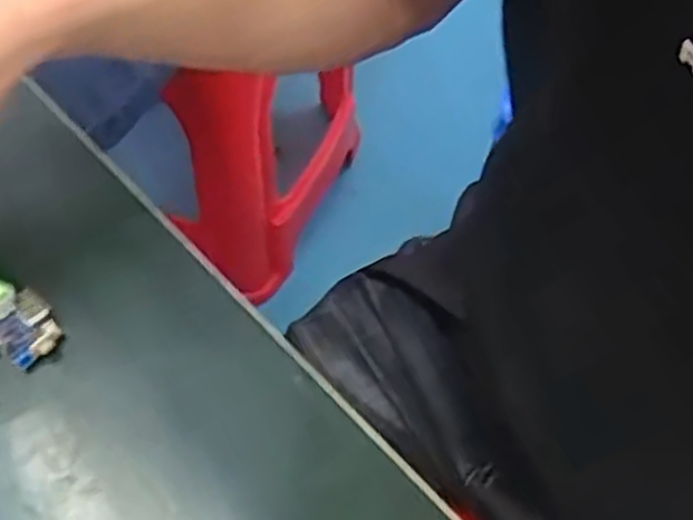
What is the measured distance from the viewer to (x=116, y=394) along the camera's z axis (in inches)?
12.74

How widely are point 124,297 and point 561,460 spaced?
0.264 m

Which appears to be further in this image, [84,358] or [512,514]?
[512,514]

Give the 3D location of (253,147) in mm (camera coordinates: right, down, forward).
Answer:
(-114, -136, 995)

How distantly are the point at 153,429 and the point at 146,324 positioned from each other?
4.7 cm

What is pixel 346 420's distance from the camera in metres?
0.330

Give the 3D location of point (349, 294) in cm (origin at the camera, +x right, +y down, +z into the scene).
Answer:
(0.2, 2.5, 59.9)

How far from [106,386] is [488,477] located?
26.6 centimetres

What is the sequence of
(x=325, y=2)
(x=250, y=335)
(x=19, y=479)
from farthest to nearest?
(x=325, y=2) > (x=250, y=335) > (x=19, y=479)

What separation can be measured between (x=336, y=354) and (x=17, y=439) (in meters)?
0.271

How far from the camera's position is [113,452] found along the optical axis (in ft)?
1.025

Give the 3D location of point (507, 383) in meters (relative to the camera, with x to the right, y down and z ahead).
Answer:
(0.093, 0.072, 0.481)

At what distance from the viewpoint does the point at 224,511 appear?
31.0 cm

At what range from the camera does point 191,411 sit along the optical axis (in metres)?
0.324

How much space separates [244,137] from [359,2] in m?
0.593

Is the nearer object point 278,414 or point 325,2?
point 278,414

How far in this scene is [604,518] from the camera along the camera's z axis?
45.1cm

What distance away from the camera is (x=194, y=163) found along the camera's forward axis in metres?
0.992

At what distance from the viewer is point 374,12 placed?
41.0 centimetres

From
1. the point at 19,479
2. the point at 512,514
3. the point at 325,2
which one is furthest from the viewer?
the point at 512,514

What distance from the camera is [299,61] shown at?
0.401 meters

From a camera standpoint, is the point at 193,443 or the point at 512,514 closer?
the point at 193,443

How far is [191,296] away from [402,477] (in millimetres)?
118
